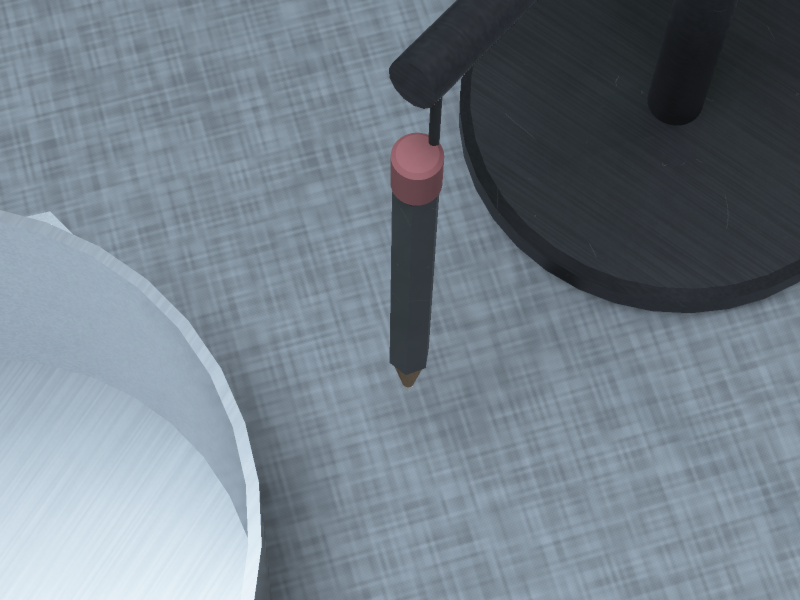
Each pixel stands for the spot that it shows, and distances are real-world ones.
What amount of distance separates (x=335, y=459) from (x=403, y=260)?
0.133 metres

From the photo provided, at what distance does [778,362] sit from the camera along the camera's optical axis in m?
0.527

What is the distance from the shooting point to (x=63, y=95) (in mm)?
561

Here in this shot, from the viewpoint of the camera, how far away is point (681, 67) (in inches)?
20.21

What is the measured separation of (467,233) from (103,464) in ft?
0.421

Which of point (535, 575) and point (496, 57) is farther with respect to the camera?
point (496, 57)

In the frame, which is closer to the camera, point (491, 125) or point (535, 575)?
point (535, 575)

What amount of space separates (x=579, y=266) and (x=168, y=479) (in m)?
0.133

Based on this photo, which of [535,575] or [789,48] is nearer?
[535,575]

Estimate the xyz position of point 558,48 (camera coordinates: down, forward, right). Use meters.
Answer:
(-0.077, 0.553, 0.049)

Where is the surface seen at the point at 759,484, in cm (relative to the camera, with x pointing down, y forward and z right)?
(5.3, 51.2, 10.2)

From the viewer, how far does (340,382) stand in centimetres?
52.3

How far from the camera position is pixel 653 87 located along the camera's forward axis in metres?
0.535

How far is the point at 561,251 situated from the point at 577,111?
47 millimetres

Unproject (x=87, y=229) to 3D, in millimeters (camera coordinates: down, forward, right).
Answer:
(-21, 542, -94)

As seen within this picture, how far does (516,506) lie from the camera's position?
1.670 ft

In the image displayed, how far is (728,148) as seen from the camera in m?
0.540

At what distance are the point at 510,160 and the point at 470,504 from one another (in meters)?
0.104

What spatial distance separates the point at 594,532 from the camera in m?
0.506

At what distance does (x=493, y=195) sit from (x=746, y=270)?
7.7 centimetres

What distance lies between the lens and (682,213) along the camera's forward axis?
531mm
